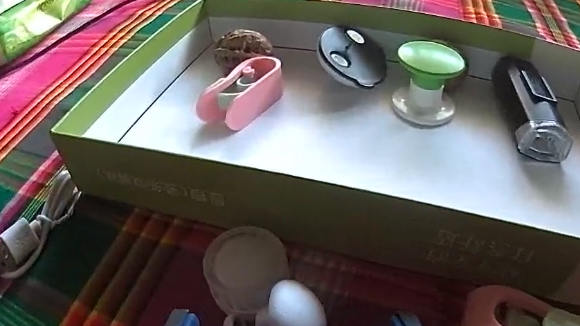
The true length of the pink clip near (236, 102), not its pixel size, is five centimetres.
